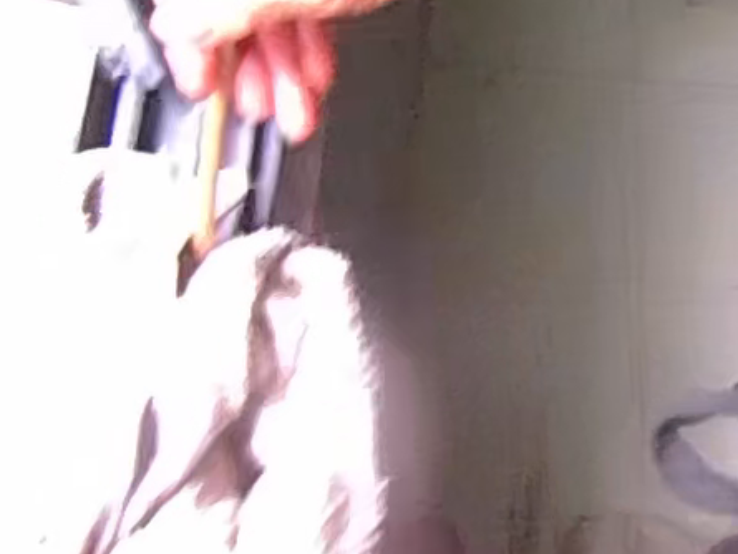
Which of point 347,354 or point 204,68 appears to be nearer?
point 204,68

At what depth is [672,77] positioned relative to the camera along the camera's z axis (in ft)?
4.57

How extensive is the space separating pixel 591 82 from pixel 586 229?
0.682 feet

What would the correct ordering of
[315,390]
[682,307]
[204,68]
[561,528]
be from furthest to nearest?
[682,307], [561,528], [315,390], [204,68]

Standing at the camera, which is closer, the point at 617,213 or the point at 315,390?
the point at 315,390

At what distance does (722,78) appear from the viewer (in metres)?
1.41

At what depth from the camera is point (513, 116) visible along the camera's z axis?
1.40 m

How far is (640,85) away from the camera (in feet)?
4.58

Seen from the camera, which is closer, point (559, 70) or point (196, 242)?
point (196, 242)

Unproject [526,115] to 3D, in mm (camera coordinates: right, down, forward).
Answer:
(222, -228, 1401)

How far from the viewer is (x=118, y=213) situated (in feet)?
1.38

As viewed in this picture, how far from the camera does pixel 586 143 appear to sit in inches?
55.73

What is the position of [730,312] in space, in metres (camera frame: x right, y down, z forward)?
(0.486, 0.048, 1.320)

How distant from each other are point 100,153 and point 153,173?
2.4cm

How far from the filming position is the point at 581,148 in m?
1.42

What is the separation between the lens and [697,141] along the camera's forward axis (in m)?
1.42

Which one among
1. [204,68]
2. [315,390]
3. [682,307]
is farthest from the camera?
[682,307]

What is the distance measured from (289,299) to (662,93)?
1155 mm

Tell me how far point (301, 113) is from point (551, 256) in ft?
3.58

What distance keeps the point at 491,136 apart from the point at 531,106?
70mm

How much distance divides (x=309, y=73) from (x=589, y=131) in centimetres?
112.8

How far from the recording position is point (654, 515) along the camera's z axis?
120.2 centimetres

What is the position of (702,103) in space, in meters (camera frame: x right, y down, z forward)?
(0.482, -0.251, 1.418)
